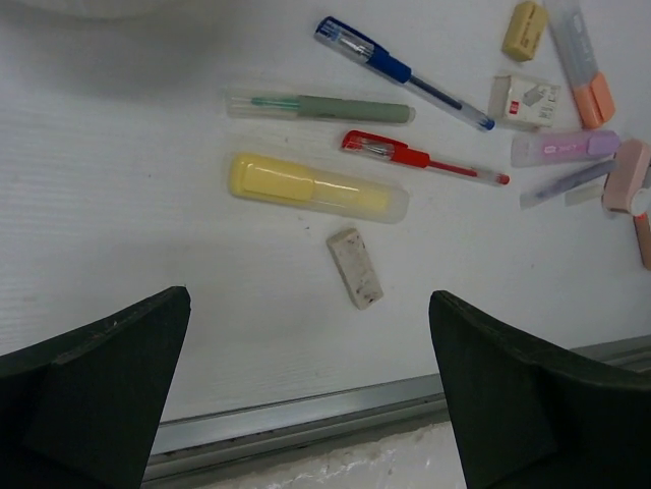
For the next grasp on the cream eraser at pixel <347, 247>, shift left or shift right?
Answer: Right.
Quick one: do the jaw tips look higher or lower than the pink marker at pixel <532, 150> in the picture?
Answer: Lower.
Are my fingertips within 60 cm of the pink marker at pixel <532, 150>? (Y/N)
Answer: Y.
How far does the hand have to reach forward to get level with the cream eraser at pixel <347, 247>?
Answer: About 8.1 cm.
